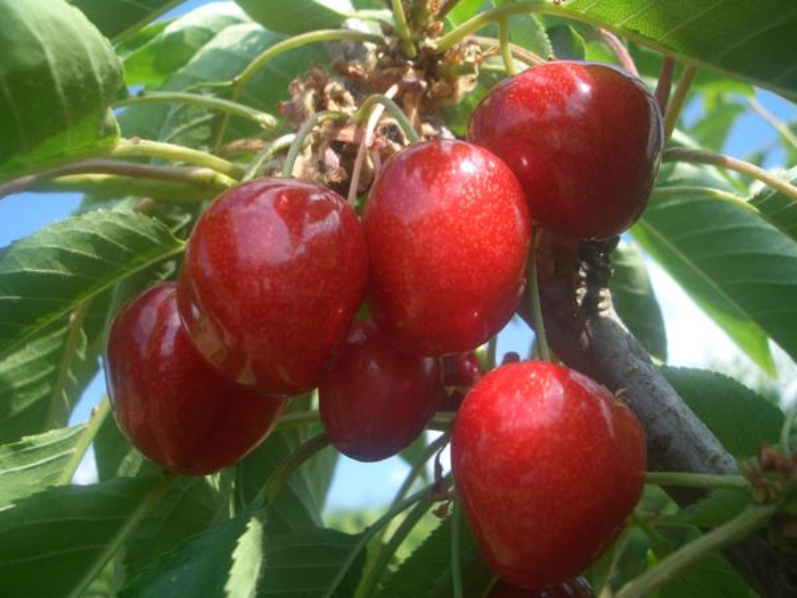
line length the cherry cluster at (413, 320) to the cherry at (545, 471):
2.2 cm.
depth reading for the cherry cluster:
16.1 cm.
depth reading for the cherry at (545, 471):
15.4 cm.
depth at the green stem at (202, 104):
21.0 cm.
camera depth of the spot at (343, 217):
16.2 cm.
